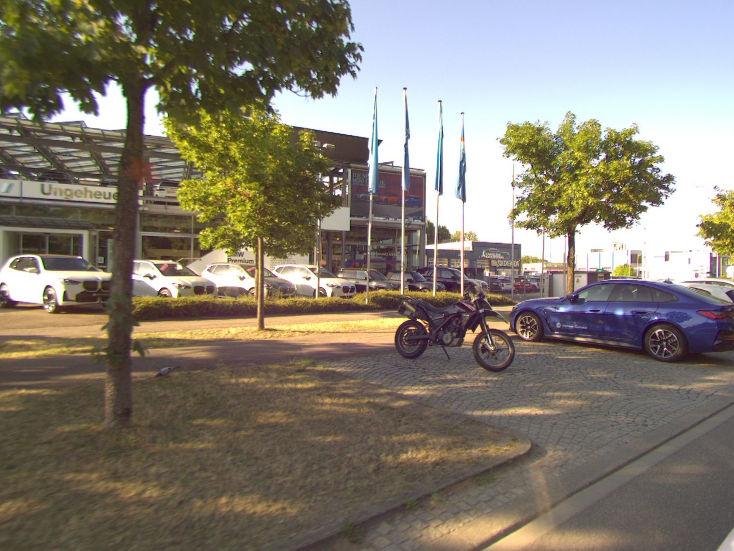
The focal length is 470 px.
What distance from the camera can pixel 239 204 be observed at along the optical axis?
10568mm

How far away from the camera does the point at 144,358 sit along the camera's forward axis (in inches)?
296

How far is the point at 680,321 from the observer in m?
8.26

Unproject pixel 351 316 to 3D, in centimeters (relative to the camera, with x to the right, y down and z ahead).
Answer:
(-46, 122, 1462)

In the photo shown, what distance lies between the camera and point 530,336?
10618 mm

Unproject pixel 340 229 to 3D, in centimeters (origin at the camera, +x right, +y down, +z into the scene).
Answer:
(-141, -245, 2614)

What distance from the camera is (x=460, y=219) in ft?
68.4

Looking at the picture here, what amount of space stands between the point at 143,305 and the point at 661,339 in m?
12.0

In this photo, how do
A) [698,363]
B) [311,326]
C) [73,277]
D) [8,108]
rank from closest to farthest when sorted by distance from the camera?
[8,108]
[698,363]
[311,326]
[73,277]

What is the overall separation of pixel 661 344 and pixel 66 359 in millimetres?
10128

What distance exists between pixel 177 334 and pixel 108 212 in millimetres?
19503

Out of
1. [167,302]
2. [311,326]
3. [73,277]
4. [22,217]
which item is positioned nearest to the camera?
[311,326]

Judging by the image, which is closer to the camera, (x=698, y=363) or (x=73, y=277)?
(x=698, y=363)

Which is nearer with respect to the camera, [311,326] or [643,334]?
[643,334]

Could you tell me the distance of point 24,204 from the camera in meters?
23.8

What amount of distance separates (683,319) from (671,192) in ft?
40.1

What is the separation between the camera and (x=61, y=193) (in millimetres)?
23878

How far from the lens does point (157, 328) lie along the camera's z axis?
36.7ft

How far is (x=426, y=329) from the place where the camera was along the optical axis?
25.9 ft

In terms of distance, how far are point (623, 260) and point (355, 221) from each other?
64.8 m

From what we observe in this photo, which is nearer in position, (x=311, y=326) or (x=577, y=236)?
(x=311, y=326)

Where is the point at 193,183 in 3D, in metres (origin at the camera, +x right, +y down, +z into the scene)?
(-5.44, -2.79, 15.12)

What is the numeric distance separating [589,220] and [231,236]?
629 inches
